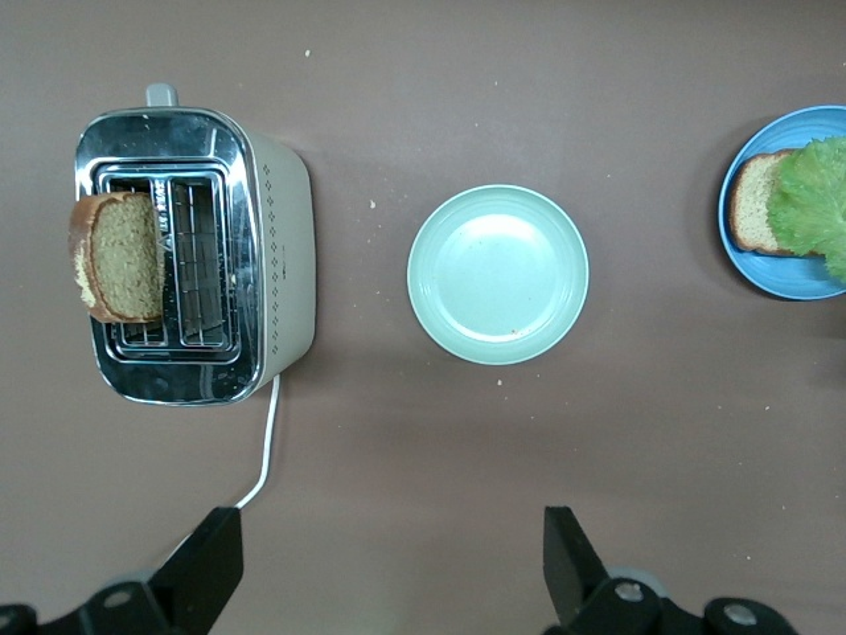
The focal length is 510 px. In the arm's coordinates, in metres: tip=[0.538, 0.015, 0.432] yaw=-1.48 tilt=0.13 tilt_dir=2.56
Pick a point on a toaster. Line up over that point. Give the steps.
Toaster: at (228, 188)
Going straight down, the gripper lands at: (448, 306)
Gap right in the image ≈ -0.169 m
Gap up in the image ≈ 0.126 m
Image right, in the arm's axes = (cos(yaw), sin(yaw)) = (cos(-1.48), sin(-1.48)) = (0.091, -0.996)
Image up, in the arm's axes = (-sin(yaw), cos(yaw)) = (0.996, 0.091)
Move = gap right × image right + gap up × image up = -0.169 × (0.091, -0.996) + 0.126 × (0.996, 0.091) = (0.110, 0.180) m
New position = tip + move = (0.538, 0.015) + (0.110, 0.180) = (0.648, 0.195) m
Distance to move = √(0.110² + 0.180²) = 0.211 m
Lined up already (within 0.02 m)? 0.211 ≥ 0.02, so no
